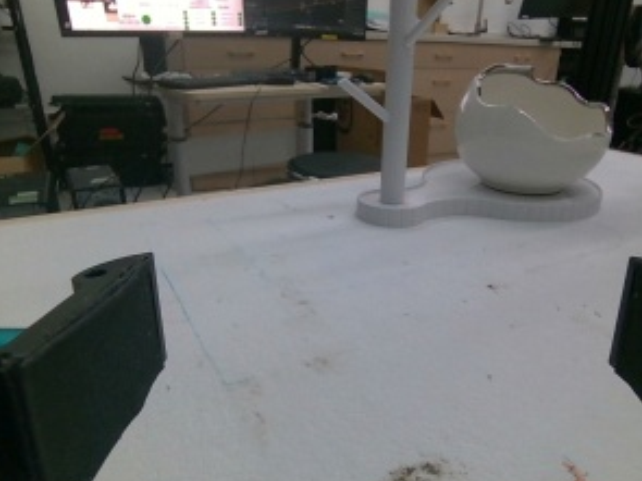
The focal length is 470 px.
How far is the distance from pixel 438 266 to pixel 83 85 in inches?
118.12

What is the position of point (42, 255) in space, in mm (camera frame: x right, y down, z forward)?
(-187, 10, 323)

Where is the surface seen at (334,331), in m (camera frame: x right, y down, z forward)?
(0.007, 0.046, 0.239)

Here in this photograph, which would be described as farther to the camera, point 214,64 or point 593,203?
point 214,64

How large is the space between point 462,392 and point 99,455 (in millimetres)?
162

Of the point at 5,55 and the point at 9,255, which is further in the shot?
the point at 5,55

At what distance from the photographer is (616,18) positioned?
176.3 centimetres

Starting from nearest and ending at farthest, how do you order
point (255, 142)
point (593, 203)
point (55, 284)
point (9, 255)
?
point (55, 284) → point (9, 255) → point (593, 203) → point (255, 142)

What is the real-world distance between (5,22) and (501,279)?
117.30 inches

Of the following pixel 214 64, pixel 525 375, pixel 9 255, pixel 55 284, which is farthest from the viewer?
pixel 214 64

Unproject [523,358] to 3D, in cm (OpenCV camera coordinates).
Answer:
(9.6, 5.6, 21.9)

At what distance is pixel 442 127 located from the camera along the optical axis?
9.848 feet

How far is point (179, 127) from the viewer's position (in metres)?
1.782

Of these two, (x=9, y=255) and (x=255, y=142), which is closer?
(x=9, y=255)

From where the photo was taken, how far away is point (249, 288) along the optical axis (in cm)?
28.1

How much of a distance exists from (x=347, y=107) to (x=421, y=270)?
6.485 ft

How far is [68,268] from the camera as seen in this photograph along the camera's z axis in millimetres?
305

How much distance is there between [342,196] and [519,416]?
0.294 meters

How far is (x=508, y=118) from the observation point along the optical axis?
37.8 centimetres

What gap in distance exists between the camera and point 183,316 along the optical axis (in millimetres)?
252

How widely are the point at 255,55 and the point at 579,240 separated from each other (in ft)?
7.423

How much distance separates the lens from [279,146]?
6.904ft

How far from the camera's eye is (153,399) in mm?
194
